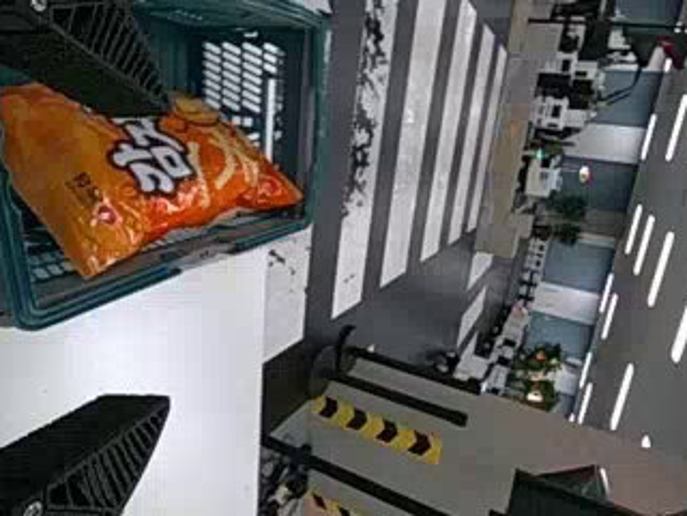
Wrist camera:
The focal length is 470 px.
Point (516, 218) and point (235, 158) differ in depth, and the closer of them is point (235, 158).
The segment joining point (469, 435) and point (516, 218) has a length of 19.1 ft.
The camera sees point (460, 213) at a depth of 17.4 ft.
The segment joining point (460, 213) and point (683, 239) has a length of 12.2 ft.
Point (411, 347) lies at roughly 15.3 ft from the camera.
